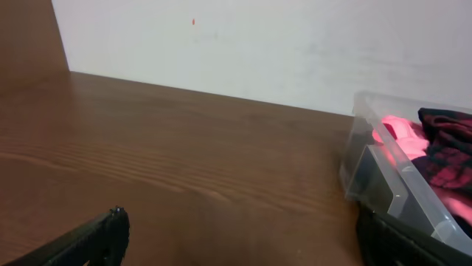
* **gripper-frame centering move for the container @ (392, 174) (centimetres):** right 13.9; down 5.3
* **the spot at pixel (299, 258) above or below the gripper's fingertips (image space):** below
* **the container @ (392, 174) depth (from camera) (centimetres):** 21.2
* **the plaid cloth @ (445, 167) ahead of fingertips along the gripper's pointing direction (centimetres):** 12.6
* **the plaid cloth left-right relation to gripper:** right
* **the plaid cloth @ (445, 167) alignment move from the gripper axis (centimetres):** right 20.6; down 6.1
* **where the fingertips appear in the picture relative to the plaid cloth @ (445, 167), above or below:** below
